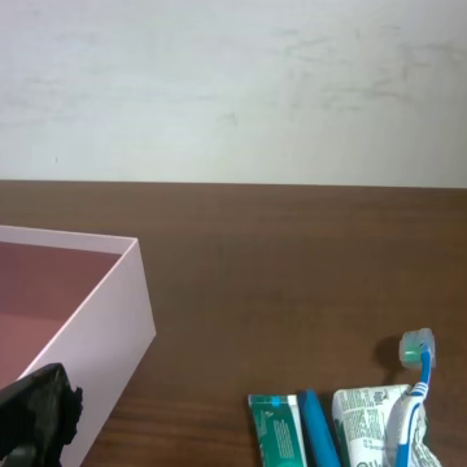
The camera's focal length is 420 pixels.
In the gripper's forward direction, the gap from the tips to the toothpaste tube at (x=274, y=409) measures 131 mm.
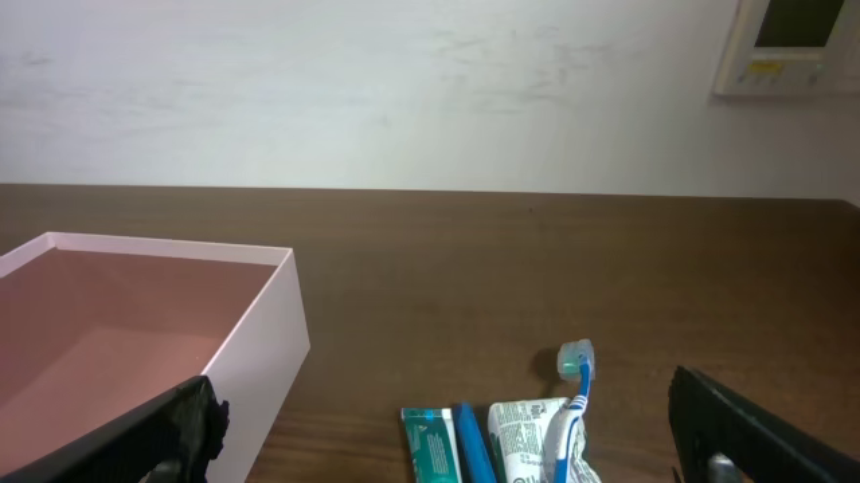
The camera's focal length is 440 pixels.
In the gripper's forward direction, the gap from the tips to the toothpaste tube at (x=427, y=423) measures 131 mm.
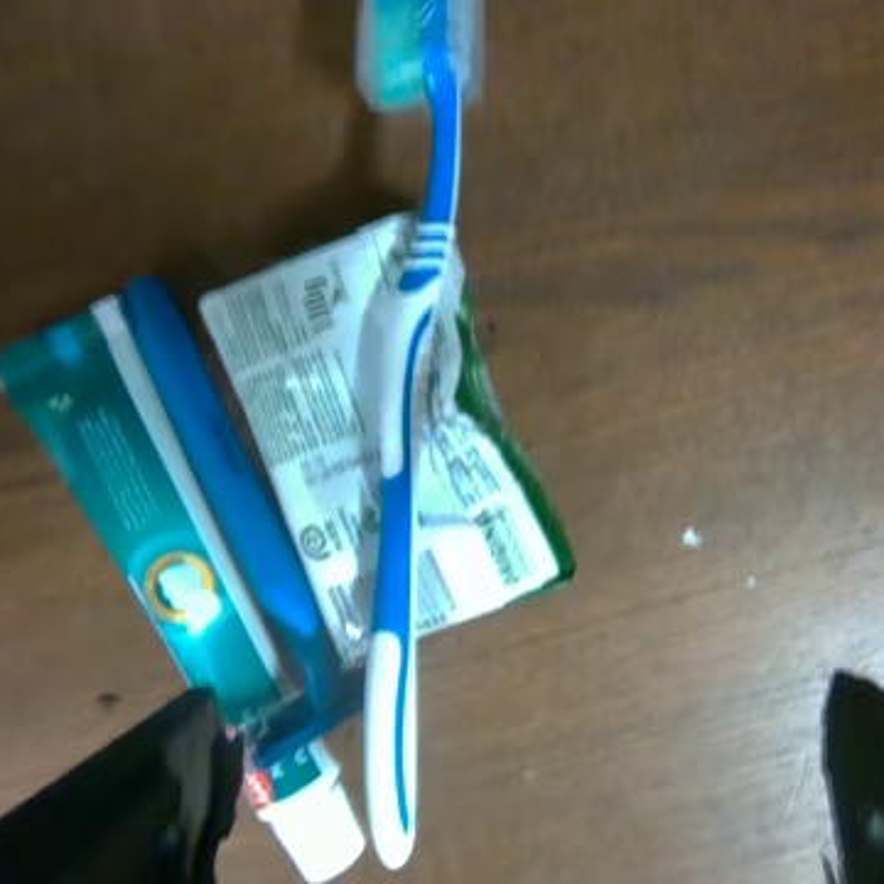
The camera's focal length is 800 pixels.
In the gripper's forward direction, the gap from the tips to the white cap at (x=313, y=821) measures 59 mm.
